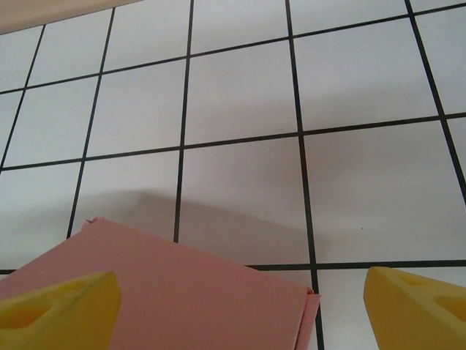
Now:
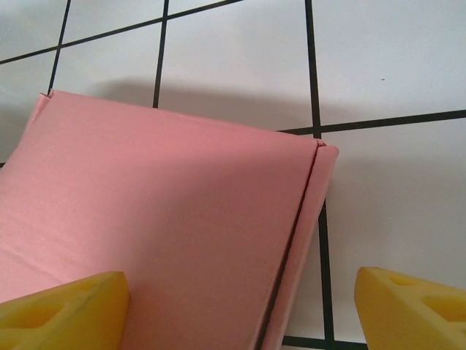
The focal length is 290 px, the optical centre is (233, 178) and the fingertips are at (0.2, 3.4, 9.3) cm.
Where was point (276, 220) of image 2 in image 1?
out of view
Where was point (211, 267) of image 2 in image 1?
out of view
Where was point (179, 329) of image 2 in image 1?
out of view
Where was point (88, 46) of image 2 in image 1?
[113, 161]
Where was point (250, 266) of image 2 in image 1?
out of view
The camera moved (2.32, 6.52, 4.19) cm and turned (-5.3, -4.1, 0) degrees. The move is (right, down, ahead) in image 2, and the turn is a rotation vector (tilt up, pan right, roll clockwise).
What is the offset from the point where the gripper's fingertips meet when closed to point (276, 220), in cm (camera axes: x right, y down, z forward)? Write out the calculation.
In image 1: out of view, so can't triangulate
Estimated depth ≈ 9.7 cm
Right of the camera = (x − centre x) × depth / focal length = (276 − 233) × 9.7 / 290 = 1.4 cm
Down from the camera = (y − centre y) × depth / focal length = (220 − 178) × 9.7 / 290 = 1.4 cm
From the fingertips = (right, down, depth) − fingertips = (1.4, 1.4, 9.7) − (0.2, 3.4, 9.3) = (1.2, -2.0, 0.4) cm
Between the fingers? maybe
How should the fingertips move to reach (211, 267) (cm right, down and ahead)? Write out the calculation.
In image 1: out of view, so can't triangulate
Estimated depth ≈ 9.6 cm
Right of the camera = (x − centre x) × depth / focal length = (211 − 233) × 9.6 / 290 = -0.7 cm
Down from the camera = (y − centre y) × depth / focal length = (267 − 178) × 9.6 / 290 = 2.9 cm
From the fingertips = (right, down, depth) − fingertips = (-0.7, 2.9, 9.6) − (0.2, 3.4, 9.3) = (-0.9, -0.5, 0.3) cm
Between the fingers? yes
